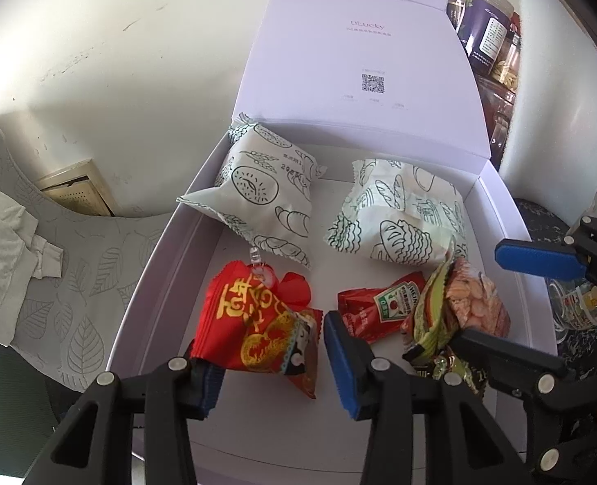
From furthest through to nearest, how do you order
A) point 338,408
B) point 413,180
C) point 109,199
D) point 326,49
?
point 109,199, point 326,49, point 413,180, point 338,408

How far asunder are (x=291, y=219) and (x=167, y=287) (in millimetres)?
80

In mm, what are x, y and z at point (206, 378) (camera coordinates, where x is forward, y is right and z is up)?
(73, -31, -47)

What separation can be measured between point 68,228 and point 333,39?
720 mm

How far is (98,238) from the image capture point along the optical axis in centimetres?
51.1

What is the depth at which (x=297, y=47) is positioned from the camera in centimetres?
18.0

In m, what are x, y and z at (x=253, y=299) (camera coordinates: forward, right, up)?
(0.095, -0.017, -0.022)

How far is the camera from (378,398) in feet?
0.213

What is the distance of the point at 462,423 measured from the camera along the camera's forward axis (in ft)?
0.149

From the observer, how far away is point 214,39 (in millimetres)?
303

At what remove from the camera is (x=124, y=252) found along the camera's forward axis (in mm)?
511

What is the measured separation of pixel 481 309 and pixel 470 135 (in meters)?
0.157

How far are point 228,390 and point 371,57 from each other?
276 millimetres

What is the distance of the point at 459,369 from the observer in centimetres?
7.9

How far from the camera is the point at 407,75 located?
0.170m

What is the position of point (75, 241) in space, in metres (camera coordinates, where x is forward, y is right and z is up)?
(0.464, -0.582, 0.006)

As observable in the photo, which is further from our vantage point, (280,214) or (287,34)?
(287,34)

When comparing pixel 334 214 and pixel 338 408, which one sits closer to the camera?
pixel 338 408

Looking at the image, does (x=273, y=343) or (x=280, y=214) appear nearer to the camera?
(x=273, y=343)

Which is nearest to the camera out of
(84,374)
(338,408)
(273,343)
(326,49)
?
(273,343)

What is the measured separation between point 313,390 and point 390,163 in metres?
0.156

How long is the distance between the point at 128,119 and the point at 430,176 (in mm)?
557

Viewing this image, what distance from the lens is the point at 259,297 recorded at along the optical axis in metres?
0.097
